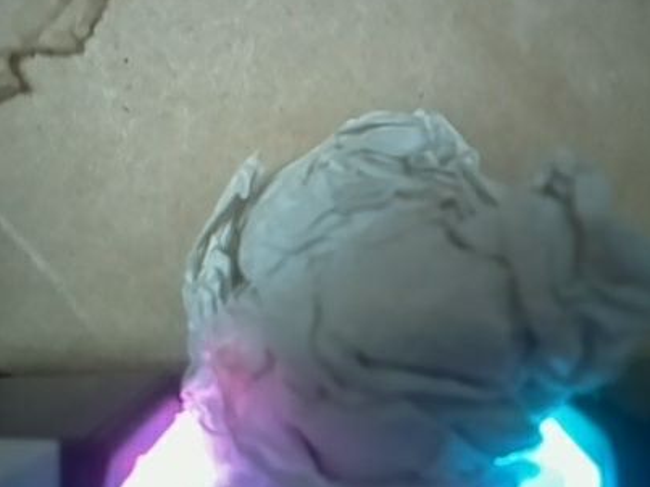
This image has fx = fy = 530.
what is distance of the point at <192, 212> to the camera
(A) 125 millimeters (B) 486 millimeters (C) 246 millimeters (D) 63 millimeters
(D) 63 millimeters
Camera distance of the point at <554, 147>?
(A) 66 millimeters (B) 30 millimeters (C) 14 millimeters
(A) 66 millimeters
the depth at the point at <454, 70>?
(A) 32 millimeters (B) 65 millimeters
(B) 65 millimeters
